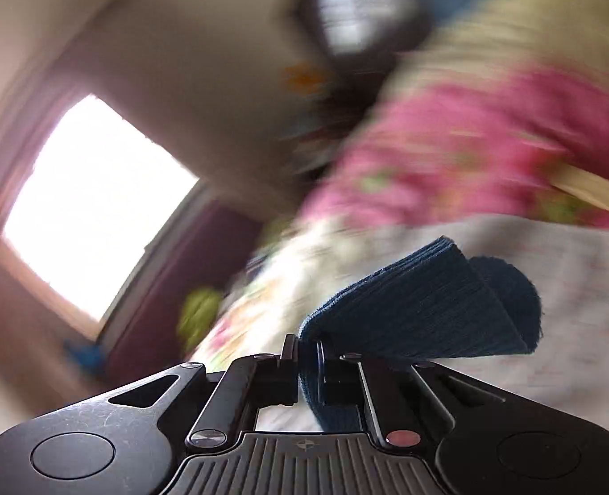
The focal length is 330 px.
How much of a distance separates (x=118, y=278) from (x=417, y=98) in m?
2.389

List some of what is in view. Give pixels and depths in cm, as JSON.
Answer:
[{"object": "ribbed blue cuff", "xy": [418, 309], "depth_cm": 12.3}]

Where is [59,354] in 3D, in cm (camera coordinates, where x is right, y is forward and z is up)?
(-178.4, 183.9, -75.4)

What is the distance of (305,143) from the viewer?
180.6 centimetres

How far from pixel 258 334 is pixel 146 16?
2.236 metres

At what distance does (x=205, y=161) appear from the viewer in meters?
1.884

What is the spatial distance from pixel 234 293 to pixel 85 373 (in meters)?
1.337

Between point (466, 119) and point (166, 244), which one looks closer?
point (466, 119)

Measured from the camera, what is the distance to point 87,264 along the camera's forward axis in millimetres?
2167

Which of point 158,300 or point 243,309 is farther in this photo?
point 158,300

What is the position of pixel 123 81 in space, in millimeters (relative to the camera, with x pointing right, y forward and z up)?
(-1201, 1784, 1117)

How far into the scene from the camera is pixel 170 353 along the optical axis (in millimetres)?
2043

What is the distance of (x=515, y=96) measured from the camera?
0.996ft

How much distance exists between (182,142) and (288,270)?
54.50 inches

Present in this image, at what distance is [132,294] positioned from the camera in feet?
7.030

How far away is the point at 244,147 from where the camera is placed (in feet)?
6.097

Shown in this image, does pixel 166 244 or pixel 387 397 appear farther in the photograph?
pixel 166 244

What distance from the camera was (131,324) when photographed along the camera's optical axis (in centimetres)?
204.7
